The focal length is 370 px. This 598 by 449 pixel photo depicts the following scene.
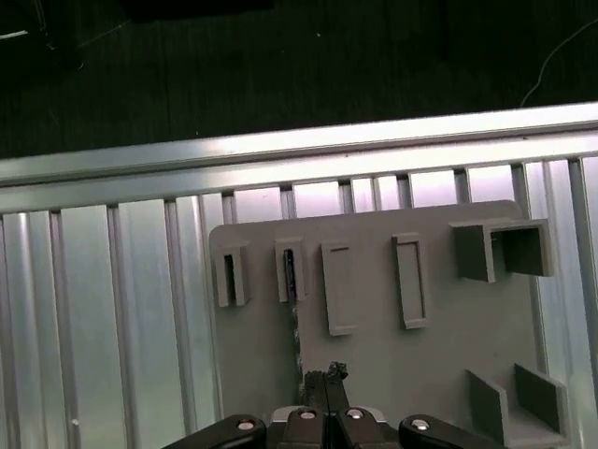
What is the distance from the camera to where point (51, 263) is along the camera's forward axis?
24.8 centimetres

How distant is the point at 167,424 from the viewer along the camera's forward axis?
0.246m

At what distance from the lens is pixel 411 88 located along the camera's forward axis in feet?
3.541

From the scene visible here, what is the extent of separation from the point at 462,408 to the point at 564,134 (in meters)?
0.200

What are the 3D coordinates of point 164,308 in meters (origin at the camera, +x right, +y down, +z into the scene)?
(-0.089, 0.053, 0.248)

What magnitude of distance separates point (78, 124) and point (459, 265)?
114.5 cm

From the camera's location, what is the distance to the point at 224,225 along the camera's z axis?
0.244 meters

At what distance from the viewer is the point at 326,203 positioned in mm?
250

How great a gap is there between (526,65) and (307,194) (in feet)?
3.858

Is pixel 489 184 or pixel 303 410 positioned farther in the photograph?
pixel 489 184

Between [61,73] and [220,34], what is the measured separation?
47.7 cm

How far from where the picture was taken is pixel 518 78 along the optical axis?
1.091m

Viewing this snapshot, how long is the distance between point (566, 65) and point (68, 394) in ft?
4.663

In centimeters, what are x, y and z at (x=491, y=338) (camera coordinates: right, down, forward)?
(12.8, 7.2, 24.2)

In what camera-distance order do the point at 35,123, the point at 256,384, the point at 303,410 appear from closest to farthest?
the point at 303,410
the point at 256,384
the point at 35,123

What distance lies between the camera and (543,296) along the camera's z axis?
0.820 feet

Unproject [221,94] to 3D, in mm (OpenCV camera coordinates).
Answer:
(-219, -392, 1068)

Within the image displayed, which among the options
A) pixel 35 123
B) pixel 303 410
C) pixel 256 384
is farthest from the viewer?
pixel 35 123

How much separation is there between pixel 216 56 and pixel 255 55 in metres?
0.114

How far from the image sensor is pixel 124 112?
3.479 ft

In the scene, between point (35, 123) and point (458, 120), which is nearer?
point (458, 120)

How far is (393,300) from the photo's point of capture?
0.243 meters

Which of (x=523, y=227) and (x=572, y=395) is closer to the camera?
(x=523, y=227)
